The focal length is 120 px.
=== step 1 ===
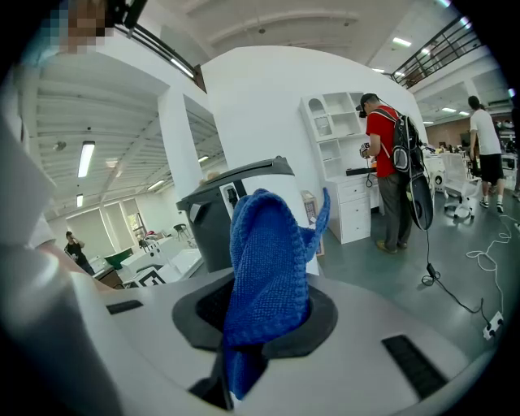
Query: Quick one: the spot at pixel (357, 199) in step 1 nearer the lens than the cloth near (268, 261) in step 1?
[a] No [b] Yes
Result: a
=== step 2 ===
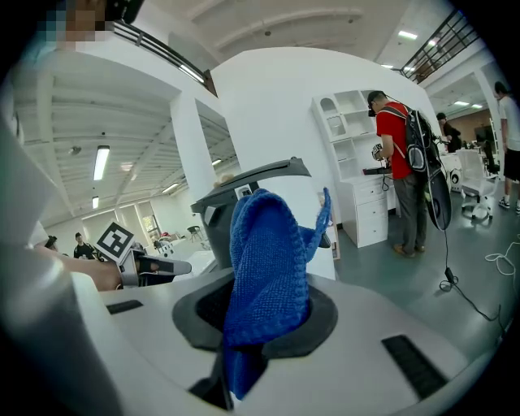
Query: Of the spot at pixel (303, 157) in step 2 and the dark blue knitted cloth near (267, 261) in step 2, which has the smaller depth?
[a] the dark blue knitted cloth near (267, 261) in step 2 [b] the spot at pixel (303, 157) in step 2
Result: a
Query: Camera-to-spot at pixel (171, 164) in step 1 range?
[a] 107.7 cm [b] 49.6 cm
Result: a
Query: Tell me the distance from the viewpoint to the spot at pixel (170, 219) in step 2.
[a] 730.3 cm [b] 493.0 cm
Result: b
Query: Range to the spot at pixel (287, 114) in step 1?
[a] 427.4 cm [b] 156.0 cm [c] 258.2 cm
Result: b
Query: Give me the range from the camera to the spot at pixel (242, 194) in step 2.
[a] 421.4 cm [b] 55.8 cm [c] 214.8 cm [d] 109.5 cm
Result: b
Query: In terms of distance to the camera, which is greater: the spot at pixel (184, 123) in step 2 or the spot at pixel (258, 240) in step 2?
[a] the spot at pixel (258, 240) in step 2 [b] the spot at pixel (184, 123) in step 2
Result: b
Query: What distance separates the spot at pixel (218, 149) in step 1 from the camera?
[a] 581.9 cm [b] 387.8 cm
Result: b
